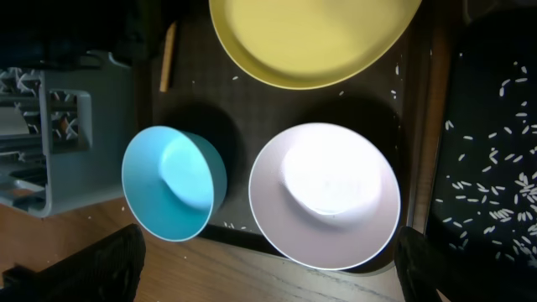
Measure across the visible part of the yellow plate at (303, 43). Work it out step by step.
Actual size ≈ 14.9 cm
Edge pixels: (222, 44), (392, 44)
Size in pixels = 392 - 222 = 170 px
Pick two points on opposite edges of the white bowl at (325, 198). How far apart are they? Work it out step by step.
Actual size ≈ 11.9 cm
Edge pixels: (249, 196), (399, 196)
Size in pixels = 399 - 249 = 150 px
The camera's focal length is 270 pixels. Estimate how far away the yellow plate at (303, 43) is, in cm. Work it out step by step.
Depth = focal length · actual size / size in pixels = 270 · 14.9 / 170 = 23.7 cm
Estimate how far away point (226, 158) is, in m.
0.30
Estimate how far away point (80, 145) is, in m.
0.30
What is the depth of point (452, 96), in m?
0.21
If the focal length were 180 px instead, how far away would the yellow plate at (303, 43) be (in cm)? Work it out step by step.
Depth = focal length · actual size / size in pixels = 180 · 14.9 / 170 = 15.8 cm
